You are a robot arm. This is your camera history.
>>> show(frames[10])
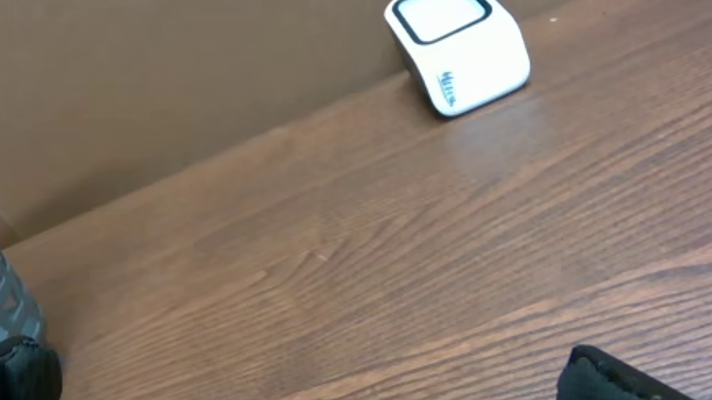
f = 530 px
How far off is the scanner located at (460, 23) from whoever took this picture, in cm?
46.7 centimeters.

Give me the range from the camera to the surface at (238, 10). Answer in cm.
56.4 centimeters.

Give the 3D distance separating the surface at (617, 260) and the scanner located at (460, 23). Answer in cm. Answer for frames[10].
25.3 centimeters.

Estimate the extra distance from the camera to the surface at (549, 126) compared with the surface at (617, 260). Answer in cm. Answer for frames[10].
11.8 centimeters.

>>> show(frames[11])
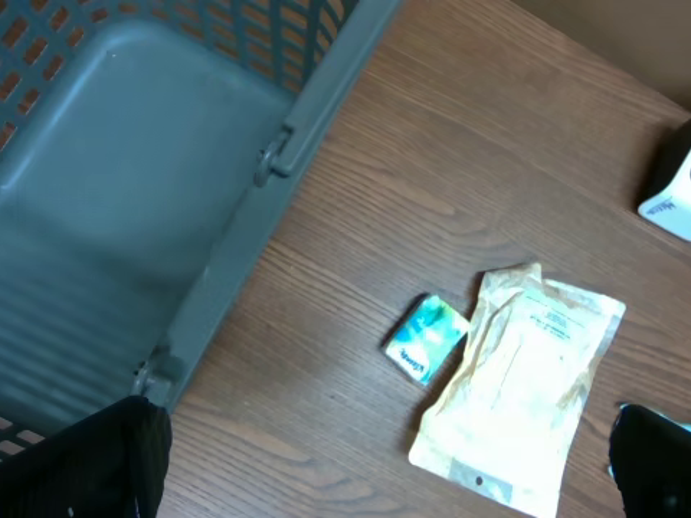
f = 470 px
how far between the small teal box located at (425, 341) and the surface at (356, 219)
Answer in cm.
14.0 centimeters.

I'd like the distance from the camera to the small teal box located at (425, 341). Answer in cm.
43.2 centimeters.

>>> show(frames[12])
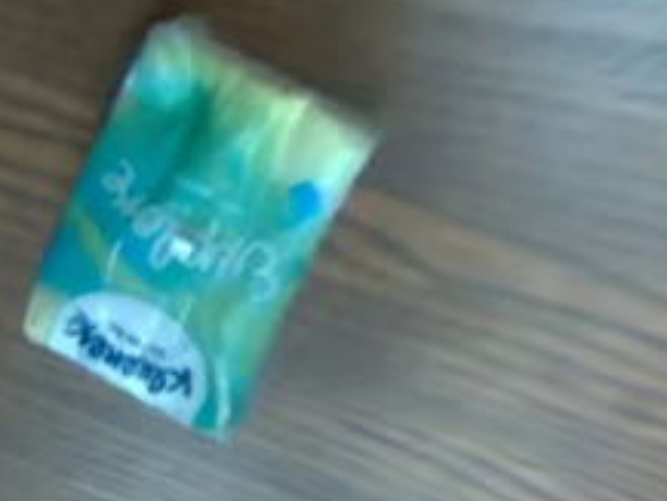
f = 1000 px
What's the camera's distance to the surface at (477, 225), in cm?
22.4 centimeters.

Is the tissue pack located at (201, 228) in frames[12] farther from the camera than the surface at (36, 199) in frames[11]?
No.

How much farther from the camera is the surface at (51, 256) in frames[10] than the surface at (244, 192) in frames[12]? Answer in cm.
38.7 centimeters.

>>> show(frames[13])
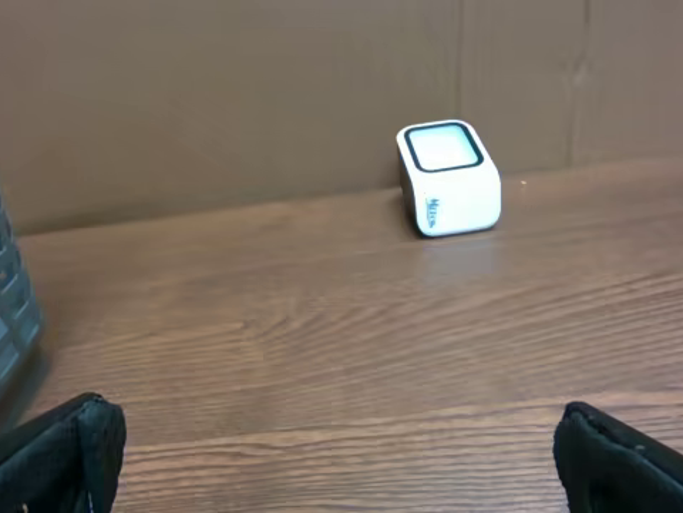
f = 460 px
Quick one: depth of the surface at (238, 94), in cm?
56.3 centimeters.

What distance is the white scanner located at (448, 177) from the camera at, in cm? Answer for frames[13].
46.6 centimeters.

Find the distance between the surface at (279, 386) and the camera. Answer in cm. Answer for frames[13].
33.2 centimeters.

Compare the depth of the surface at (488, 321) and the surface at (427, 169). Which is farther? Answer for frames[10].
The surface at (427, 169).

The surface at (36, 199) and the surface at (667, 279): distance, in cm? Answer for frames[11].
63.1 centimeters.

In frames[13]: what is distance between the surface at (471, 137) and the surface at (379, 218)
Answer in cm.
13.6 centimeters.

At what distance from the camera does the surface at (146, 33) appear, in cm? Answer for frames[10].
56.7 centimeters.

